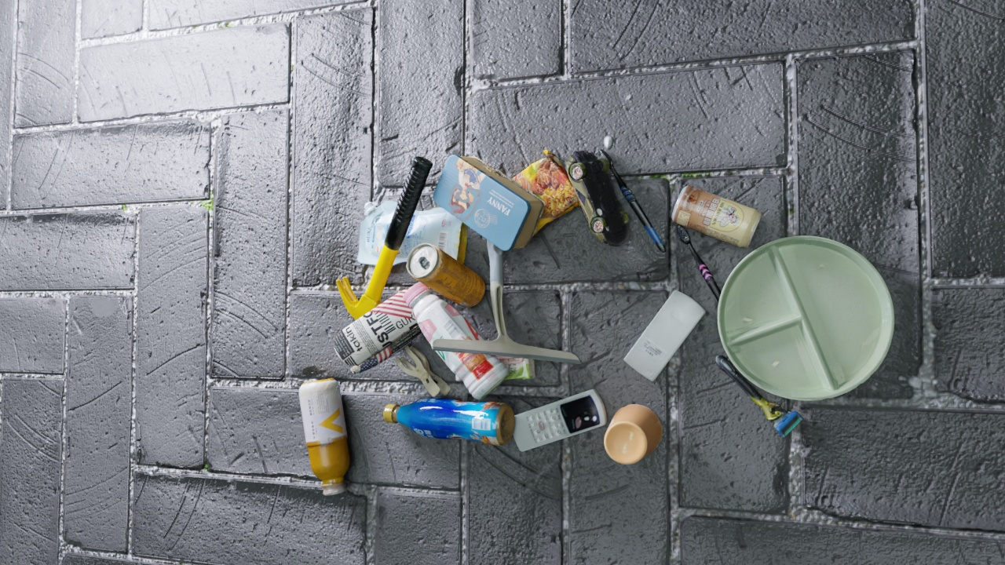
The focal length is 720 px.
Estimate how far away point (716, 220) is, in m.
1.011
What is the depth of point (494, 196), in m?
1.068
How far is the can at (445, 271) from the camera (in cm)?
110.8
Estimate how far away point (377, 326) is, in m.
1.115
